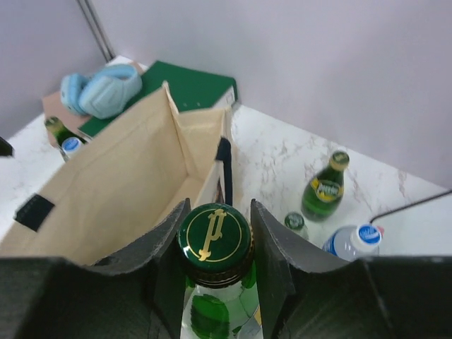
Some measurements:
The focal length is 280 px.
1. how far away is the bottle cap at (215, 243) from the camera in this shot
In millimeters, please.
109 millimeters.
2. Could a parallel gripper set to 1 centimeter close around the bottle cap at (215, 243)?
No.
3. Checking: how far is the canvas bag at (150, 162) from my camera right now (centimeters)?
46.3 centimeters.
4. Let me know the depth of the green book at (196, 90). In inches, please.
27.5 inches.
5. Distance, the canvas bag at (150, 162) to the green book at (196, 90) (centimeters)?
30.7 centimeters.
